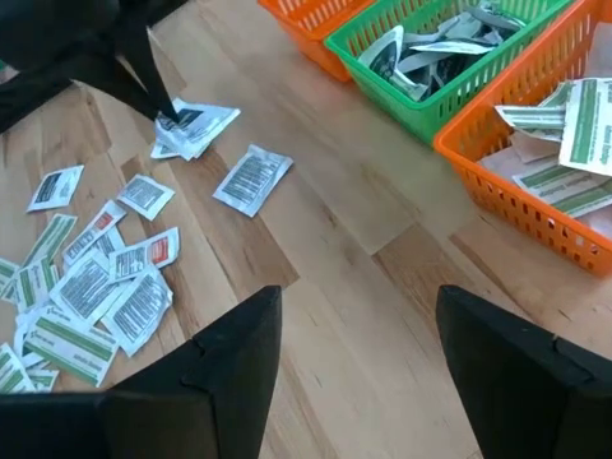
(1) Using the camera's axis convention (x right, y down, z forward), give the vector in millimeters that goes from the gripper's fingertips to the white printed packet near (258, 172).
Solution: (-64, -63, 221)
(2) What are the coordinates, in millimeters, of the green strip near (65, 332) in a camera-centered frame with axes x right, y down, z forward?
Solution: (-199, 79, 313)
